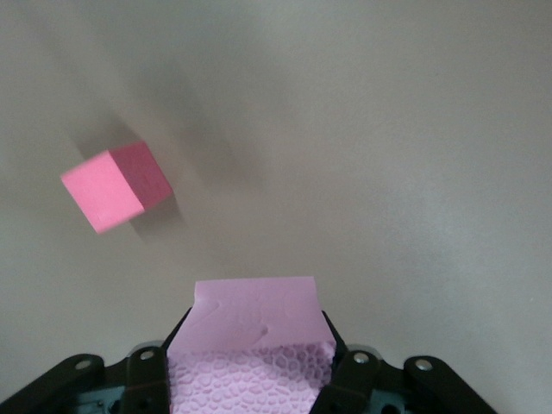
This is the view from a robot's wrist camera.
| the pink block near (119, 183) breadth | 8 centimeters. |
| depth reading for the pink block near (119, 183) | 29 centimeters. |
